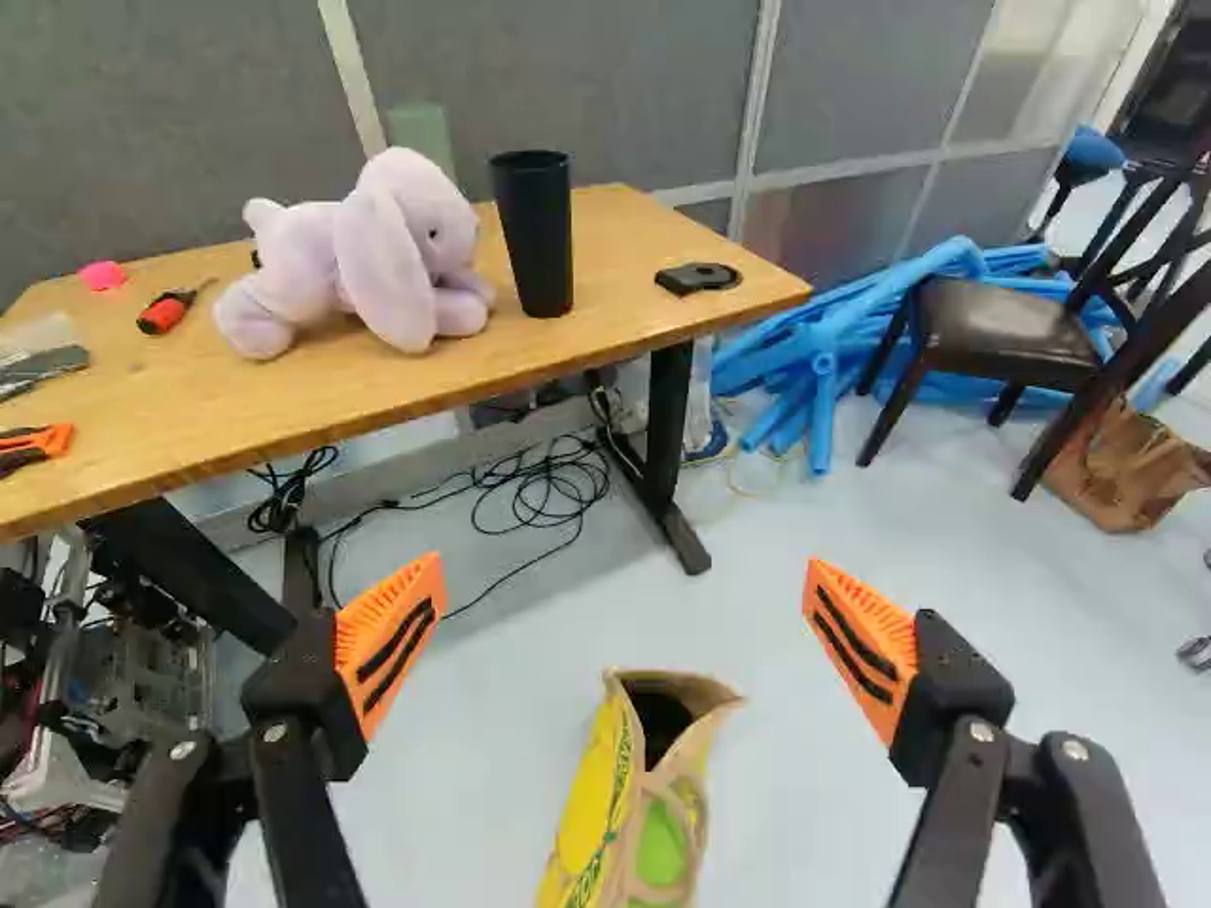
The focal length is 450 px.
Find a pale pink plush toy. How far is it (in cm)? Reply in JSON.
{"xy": [385, 254], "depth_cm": 43.6}
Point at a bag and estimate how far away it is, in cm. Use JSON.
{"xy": [629, 850], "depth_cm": 54.0}
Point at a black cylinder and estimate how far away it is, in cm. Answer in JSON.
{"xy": [532, 184], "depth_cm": 44.7}
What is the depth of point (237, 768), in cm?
8.6
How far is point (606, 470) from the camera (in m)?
1.36
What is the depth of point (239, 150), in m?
0.75
